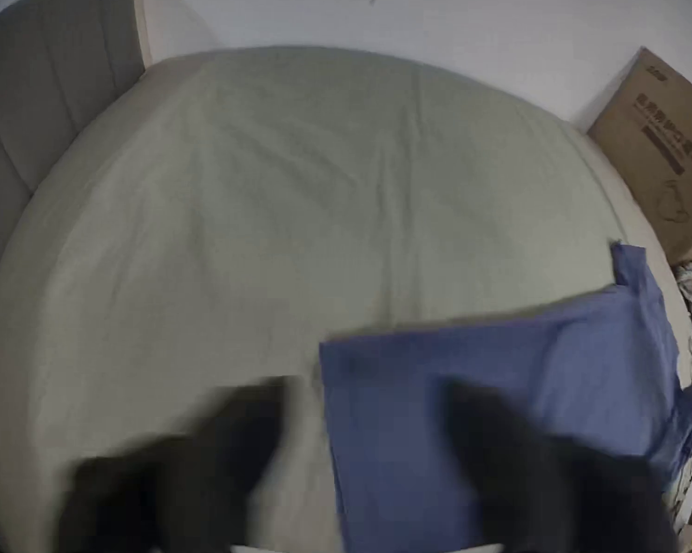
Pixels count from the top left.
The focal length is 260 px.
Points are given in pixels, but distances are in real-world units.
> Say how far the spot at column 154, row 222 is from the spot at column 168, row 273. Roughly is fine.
I'd say 65 millimetres.
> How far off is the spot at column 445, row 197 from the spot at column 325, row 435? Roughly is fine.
About 254 millimetres.
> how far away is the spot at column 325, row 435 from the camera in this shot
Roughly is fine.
Approximately 148 millimetres.
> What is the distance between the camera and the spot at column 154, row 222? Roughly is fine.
About 209 millimetres from the camera.
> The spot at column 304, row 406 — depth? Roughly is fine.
Approximately 156 millimetres.
